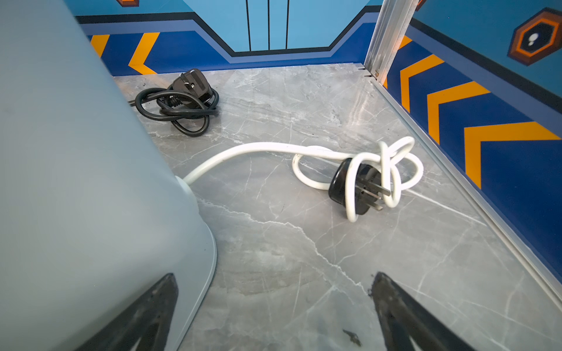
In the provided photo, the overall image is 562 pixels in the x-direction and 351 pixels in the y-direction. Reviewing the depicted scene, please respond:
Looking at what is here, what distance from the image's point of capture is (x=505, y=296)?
0.509ft

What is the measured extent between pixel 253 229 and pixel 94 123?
143 millimetres

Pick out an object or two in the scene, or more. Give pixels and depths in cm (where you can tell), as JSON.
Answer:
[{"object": "coiled black cord", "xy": [182, 103]}, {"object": "black plug", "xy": [359, 179], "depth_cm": 16.4}]

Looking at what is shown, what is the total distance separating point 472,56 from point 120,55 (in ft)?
1.84

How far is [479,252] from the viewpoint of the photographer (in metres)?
0.17

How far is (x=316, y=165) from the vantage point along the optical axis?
0.23 meters

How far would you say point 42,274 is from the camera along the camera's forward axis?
6.1 cm

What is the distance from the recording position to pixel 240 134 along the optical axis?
0.27 meters

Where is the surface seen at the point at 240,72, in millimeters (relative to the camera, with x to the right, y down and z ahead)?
(-65, -174, 369)

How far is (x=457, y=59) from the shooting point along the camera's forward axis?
11.02 inches

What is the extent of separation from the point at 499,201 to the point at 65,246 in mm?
405

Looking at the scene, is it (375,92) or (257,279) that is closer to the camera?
(257,279)

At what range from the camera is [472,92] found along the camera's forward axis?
10.50 inches

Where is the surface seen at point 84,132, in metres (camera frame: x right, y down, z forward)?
(-0.061, -0.012, 0.063)

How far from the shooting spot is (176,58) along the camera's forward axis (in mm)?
381

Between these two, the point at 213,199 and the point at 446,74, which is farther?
the point at 446,74

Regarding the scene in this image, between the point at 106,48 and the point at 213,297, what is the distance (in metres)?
0.44

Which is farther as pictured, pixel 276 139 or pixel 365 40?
pixel 365 40
